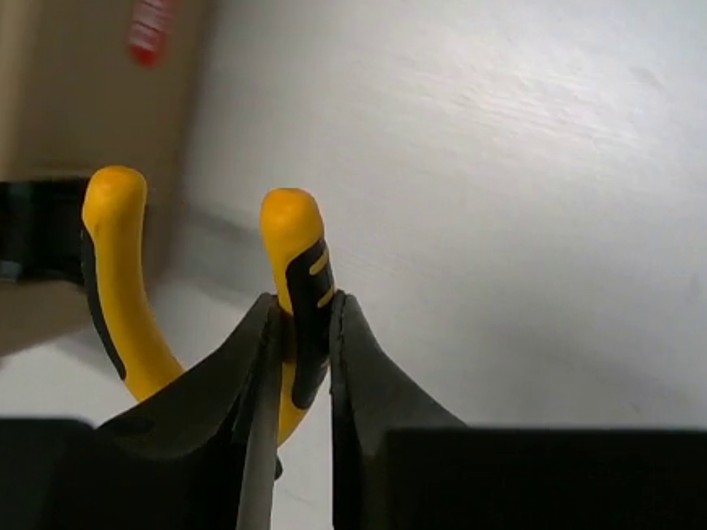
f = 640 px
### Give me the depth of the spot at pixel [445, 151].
about 36.3 centimeters

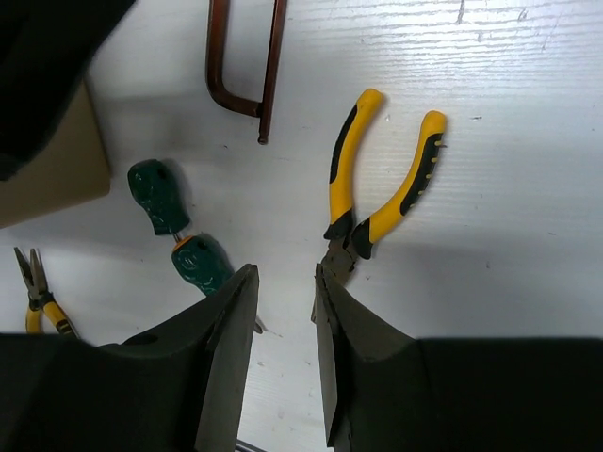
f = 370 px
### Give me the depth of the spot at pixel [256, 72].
about 24.2 centimeters

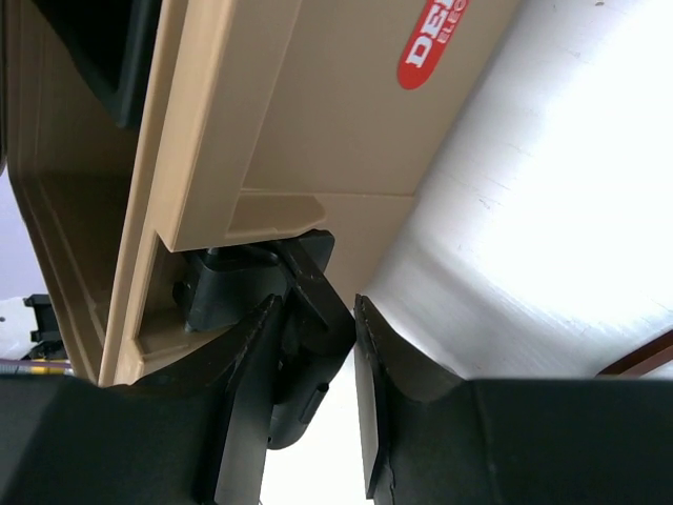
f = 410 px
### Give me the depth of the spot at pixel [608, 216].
about 18.7 centimeters

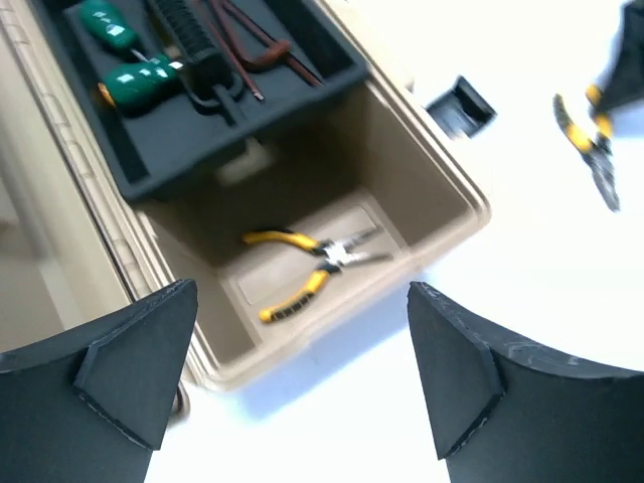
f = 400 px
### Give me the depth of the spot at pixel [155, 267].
about 26.4 centimeters

